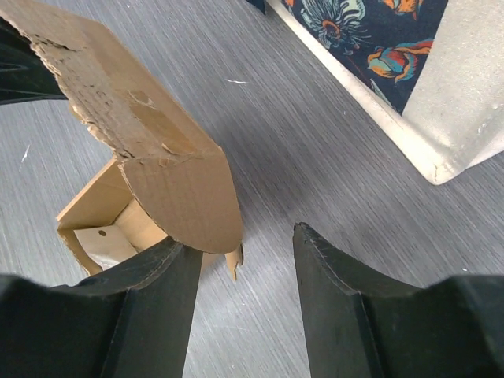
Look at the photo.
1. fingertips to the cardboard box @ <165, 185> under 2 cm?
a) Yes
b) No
b
